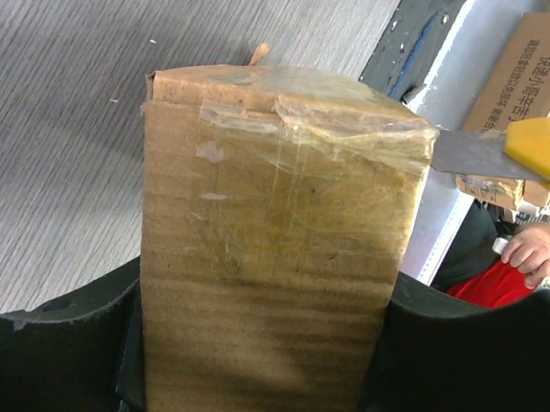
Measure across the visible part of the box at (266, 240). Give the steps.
True size ≈ 5.4 cm
Opposite edges: (143, 239), (407, 243)
Size in the image = √((407 - 143)² + (243 - 239)²) = 264 px
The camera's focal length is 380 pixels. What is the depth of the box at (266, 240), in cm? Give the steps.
Depth = focal length · true size / size in the image = 380 · 5.4 / 264 = 7.8 cm
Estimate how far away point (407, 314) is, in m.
0.07
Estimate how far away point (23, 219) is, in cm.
16.9
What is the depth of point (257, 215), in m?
0.07
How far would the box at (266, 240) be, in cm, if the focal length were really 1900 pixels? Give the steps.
Depth = focal length · true size / size in the image = 1900 · 5.4 / 264 = 38.9 cm
